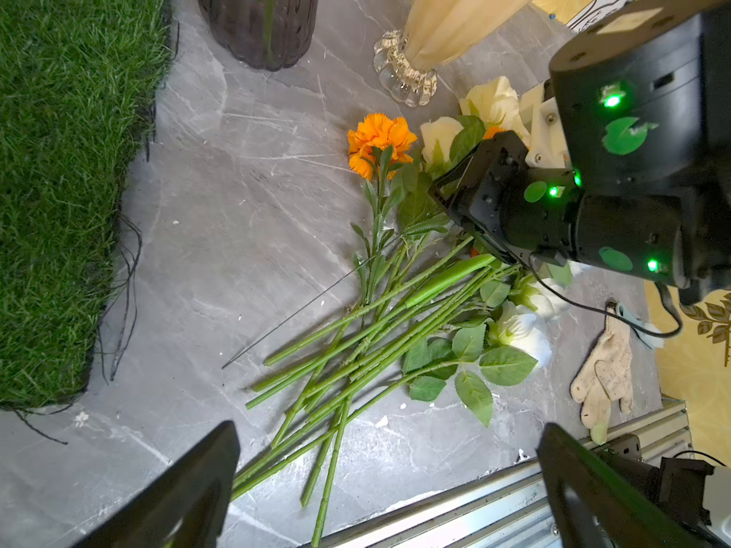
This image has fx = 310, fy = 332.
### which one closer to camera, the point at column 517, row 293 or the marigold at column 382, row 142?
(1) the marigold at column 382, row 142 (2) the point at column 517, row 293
(1)

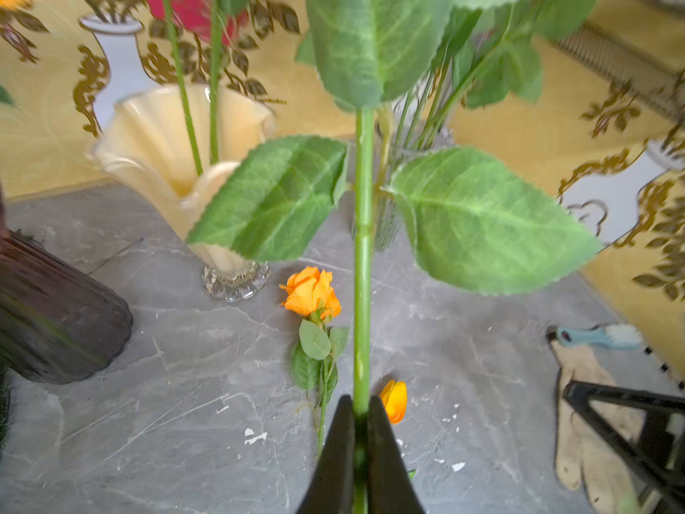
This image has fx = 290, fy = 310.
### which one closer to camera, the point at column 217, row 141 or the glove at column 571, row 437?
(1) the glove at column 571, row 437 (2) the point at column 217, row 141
(2)

